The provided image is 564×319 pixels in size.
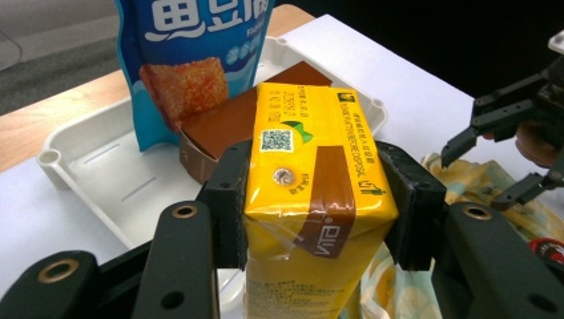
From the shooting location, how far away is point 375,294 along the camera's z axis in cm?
22.4

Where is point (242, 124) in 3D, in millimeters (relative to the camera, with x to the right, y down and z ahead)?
(-37, -33, 269)

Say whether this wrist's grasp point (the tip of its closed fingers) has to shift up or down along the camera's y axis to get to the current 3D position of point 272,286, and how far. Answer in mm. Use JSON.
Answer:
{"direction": "down", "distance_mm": 42}

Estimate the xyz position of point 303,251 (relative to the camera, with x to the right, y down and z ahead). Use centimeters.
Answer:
(0.6, 2.7, 8.5)

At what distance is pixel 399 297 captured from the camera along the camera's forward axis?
205mm

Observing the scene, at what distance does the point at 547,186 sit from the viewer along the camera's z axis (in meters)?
0.217

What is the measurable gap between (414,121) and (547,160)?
0.183 m

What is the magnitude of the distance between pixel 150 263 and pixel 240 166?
0.036 meters

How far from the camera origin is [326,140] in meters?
0.094

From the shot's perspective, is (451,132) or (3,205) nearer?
(3,205)

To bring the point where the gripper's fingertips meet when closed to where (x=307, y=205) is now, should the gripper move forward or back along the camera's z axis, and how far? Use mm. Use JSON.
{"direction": "back", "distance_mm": 35}

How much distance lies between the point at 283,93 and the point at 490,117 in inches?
9.06

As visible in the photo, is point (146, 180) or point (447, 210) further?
point (146, 180)

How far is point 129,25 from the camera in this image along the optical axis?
0.193m

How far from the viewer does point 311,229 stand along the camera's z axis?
7.8cm

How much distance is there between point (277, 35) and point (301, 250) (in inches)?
20.05

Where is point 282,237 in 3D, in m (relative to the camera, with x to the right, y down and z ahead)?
(0.000, 0.022, 0.080)

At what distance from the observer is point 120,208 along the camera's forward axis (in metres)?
0.250

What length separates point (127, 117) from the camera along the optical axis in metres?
0.290

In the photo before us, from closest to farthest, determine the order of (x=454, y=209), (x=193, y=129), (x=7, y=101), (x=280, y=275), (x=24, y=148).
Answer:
(x=454, y=209)
(x=280, y=275)
(x=193, y=129)
(x=24, y=148)
(x=7, y=101)

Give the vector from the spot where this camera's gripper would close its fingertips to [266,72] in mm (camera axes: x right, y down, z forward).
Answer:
(-32, -128, 307)

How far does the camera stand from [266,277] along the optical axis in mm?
96

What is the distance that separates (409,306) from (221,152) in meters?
0.182

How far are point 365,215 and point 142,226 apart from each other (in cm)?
22.4

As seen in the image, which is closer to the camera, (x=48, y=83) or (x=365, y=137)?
(x=365, y=137)

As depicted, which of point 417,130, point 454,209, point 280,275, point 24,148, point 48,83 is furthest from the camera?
point 48,83

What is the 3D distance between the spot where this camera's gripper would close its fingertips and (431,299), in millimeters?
151
